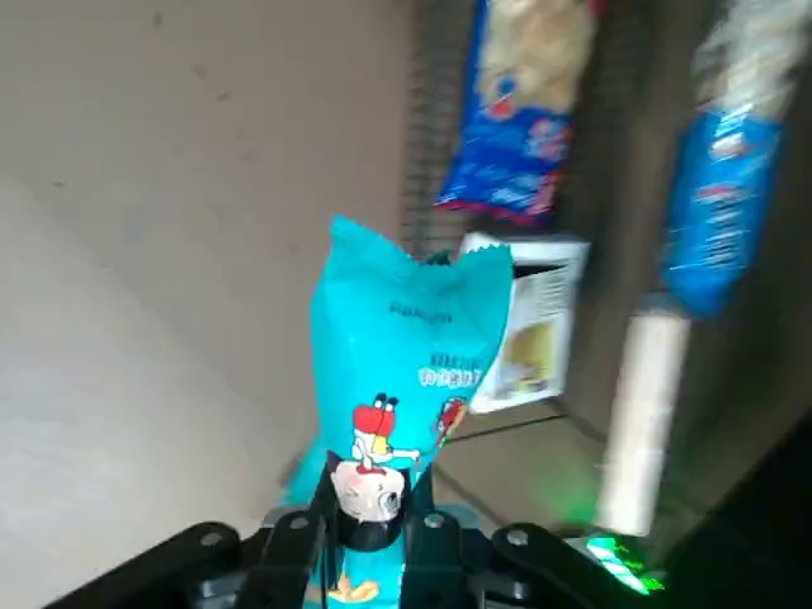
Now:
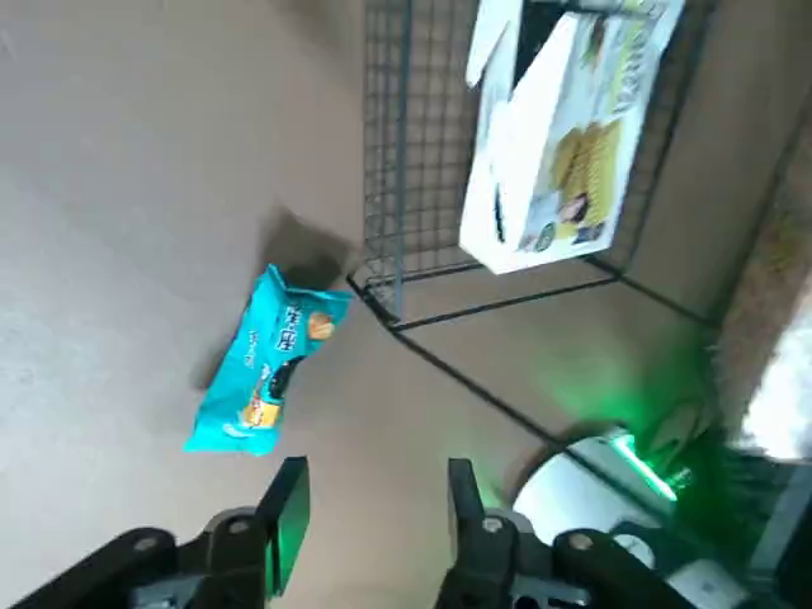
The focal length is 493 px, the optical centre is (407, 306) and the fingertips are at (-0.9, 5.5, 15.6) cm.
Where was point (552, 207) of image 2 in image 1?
[513, 372]
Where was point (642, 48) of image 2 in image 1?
[562, 281]
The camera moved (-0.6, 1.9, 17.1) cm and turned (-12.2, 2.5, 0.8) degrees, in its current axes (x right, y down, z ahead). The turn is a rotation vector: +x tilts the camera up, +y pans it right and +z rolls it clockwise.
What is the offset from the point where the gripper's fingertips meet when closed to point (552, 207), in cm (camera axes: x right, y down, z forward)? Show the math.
Match in image 1: (513, 372)
Lens distortion: small
Corrected for the turn = (513, 372) rotated by (12.2, -2.5, -0.8) degrees = (490, 265)
Disparity in x = 490 − 552 = -62 px
Pixels from centre = 490 − 407 = 83 px
Depth = (focal length × move right − pixels from centre × move ahead) / disparity = (493 × (-0.6) − 83 × 17.1) / (-62) = (-295.8 − 1419.3) / (-62) = -1715.1 / (-62) = 27.7 cm
Right of the camera = (x − centre x) × depth / focal length = (552 − 407) × 27.7 / 493 = 8.1 cm
Down from the camera = (y − centre y) × depth / focal length = (207 − 306) × 27.7 / 493 = -5.6 cm
Offset = (right, down, depth) − fingertips = (8.1, -5.6, 27.7) − (-0.9, 5.5, 15.6) = (9.0, -11.1, 12.1) cm
Between the fingers? no
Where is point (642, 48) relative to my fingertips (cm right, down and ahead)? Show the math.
Match in image 1: (562, 281)
Lens distortion: small
Corrected for the turn = (562, 281) rotated by (12.2, -2.5, -0.8) degrees = (542, 172)
Disparity in y = 172 − 48 = 124 px
Pixels from centre = 172 − 306 = -134 px
Depth = (focal length × move down − pixels from centre × move ahead) / disparity = (493 × 1.9 − (-134) × 17.1) / 124 = (936.7 − (-2291.4)) / 124 = 3228.1 / 124 = 26.0 cm
Right of the camera ≈ 12.5 cm
Down from the camera ≈ -13.8 cm
Offset = (right, down, depth) − fingertips = (12.5, -13.8, 26.0) − (-0.9, 5.5, 15.6) = (13.4, -19.3, 10.4) cm
Between the fingers? no
